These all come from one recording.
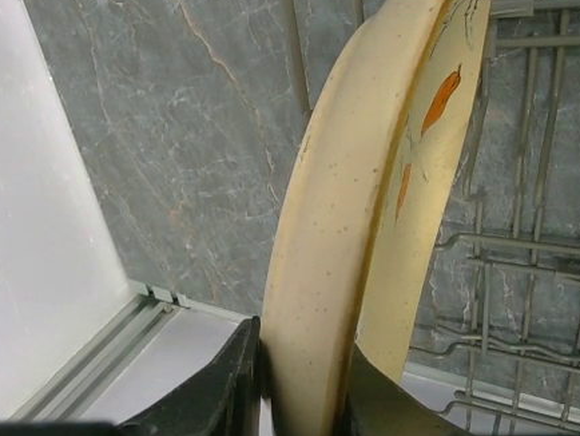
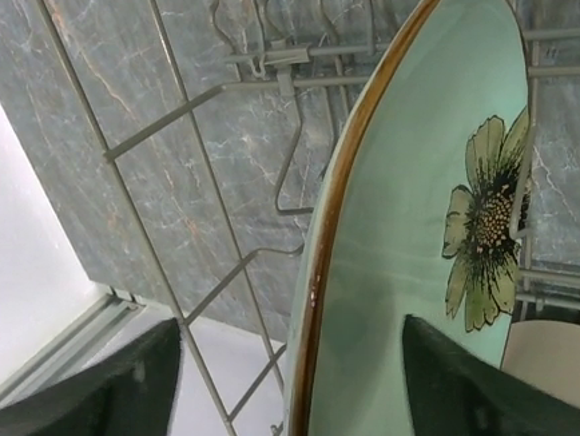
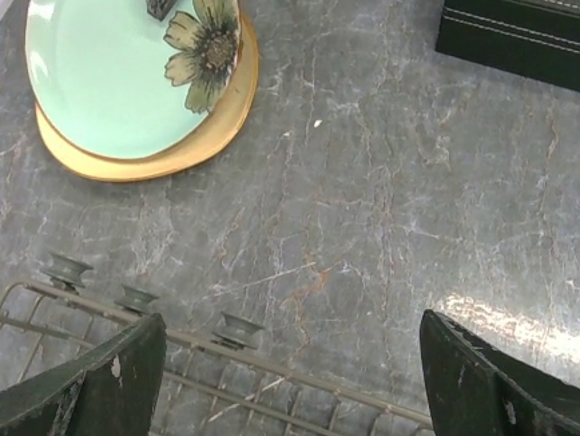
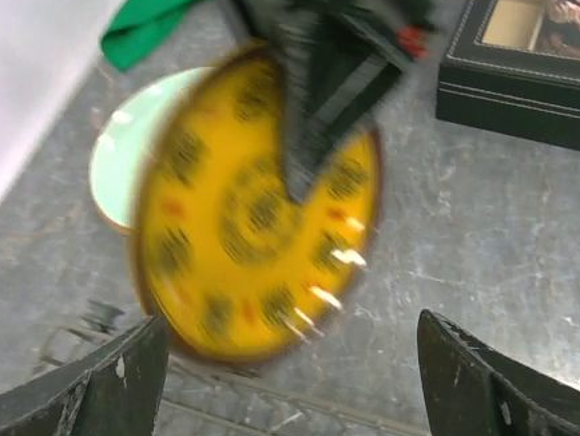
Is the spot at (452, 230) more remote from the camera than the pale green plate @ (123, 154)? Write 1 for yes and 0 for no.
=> 0
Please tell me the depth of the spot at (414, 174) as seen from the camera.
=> About 49.4 cm
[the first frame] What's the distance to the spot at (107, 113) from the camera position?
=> About 36.8 cm
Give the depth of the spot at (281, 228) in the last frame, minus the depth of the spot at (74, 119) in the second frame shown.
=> -13.3 cm
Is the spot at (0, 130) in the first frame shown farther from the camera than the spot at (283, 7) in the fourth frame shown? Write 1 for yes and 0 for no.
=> 1
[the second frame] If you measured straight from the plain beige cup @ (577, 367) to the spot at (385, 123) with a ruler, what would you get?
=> About 19.1 cm
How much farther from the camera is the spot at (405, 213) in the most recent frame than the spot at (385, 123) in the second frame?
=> 36.8 cm
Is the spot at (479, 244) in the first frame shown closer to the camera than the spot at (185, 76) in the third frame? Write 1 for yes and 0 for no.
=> 1
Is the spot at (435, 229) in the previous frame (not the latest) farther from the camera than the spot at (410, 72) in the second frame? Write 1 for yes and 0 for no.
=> 1
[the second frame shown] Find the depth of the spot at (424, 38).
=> About 11.8 cm
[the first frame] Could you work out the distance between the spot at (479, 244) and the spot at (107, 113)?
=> About 25.8 cm
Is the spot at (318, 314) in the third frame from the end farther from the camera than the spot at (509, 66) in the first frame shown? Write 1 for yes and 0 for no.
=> 0
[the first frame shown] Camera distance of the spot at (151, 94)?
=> About 34.1 cm
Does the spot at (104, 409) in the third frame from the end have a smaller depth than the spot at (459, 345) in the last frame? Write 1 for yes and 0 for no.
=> 1
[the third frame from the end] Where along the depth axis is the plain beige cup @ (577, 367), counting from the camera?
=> About 23.4 cm
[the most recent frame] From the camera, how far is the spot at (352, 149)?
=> About 27.2 cm
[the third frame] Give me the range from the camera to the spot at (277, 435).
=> About 36.6 cm
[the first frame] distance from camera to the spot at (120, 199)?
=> About 41.5 cm
